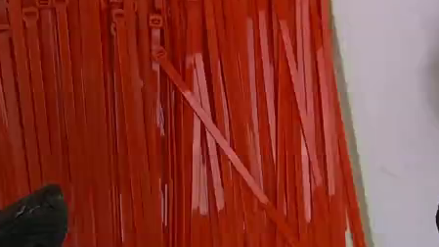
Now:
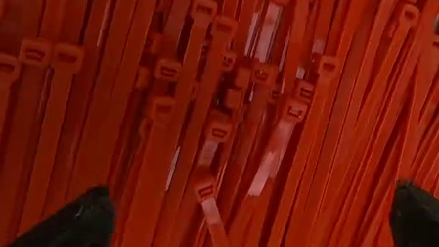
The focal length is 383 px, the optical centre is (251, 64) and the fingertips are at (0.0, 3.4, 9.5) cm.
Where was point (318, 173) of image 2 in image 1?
[228, 31]
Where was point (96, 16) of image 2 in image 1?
out of view
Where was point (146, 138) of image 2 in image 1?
[116, 35]
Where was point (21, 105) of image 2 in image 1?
[44, 32]
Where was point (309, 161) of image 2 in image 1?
[217, 25]
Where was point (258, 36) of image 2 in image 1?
out of view
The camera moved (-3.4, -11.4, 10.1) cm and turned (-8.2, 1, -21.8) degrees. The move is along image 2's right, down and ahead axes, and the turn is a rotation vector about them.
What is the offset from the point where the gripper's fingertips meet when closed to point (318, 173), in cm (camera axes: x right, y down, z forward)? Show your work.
In image 1: (228, 31)
Lens distortion: small
Without the rotation = (228, 31) rotated by (8.2, -1, 21.8) degrees = (246, -32)
Shift in y = -32 - 173 = -205 px
Pixels from centre = -32 - 64 = -96 px
Depth = (focal length · move down - pixels from centre · move ahead) / shift = (383 · (-11.4) - (-96) · 10.1) / (-205) = (-4366.2 - (-969.6)) / (-205) = -3396.6 / (-205) = 16.6 cm
Right of the camera = (x - centre x) · depth / focal length = (318 - 251) · 16.6 / 383 = 2.9 cm
Down from the camera = (y - centre y) · depth / focal length = (173 - 64) · 16.6 / 383 = 4.7 cm
From the fingertips = (right, down, depth) - fingertips = (2.9, 4.7, 16.6) - (0.0, 3.4, 9.5) = (2.9, 1.3, 7.1) cm
Would the fingertips close on that exact spot? no
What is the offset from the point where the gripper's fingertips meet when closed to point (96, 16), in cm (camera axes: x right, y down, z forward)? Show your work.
In image 1: out of view, so can't triangulate
Estimated depth ≈ 13.0 cm
Right of the camera = (x - centre x) · depth / focal length = (96 - 251) · 13.0 / 383 = -5.3 cm
Down from the camera = (y - centre y) · depth / focal length = (16 - 64) · 13.0 / 383 = -1.6 cm
From the fingertips = (right, down, depth) - fingertips = (-5.3, -1.6, 13.0) - (0.0, 3.4, 9.5) = (-5.3, -5.0, 3.5) cm
Would the fingertips close on that exact spot? no
